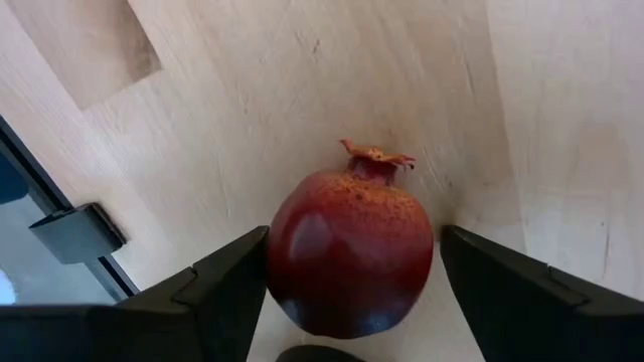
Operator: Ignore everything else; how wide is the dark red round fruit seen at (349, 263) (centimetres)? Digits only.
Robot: 4.5
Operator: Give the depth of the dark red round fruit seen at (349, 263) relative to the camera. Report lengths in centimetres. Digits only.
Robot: 8.1
